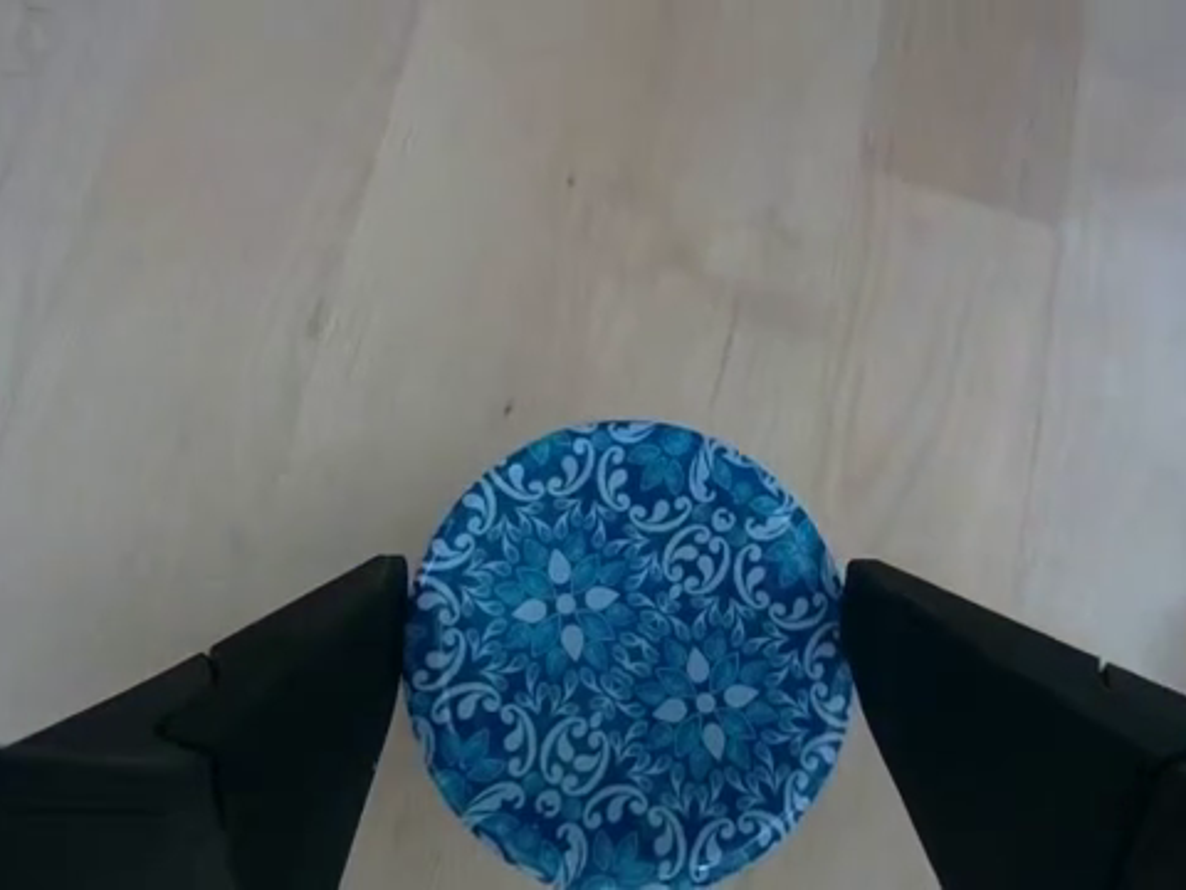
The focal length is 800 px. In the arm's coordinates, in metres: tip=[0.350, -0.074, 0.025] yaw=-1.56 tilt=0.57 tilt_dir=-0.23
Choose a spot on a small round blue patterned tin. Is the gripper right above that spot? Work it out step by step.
Small round blue patterned tin: at (631, 690)
Spot straight below the gripper: (622, 592)
Offset right in the image ~ 0.000 m
Offset up in the image ~ -0.013 m
Image right, in the arm's axes = (cos(yaw), sin(yaw)) = (cos(-1.56), sin(-1.56)) = (0.011, -1.000)
Image up, in the arm's axes = (-sin(yaw), cos(yaw)) = (1.000, 0.011)
Move = offset right * image right + offset up * image up = 0.000 * (0.011, -1.000) + (-0.013) * (1.000, 0.011) = (-0.013, 0.000) m
Goal = tip + move = (0.350, -0.074) + (-0.013, 0.000) = (0.337, -0.074) m
Distance to move = sqrt((-0.013)**2 + 0.000**2) = 0.013 m
Lined up (within 0.02 m)? 0.013 < 0.02, so yes
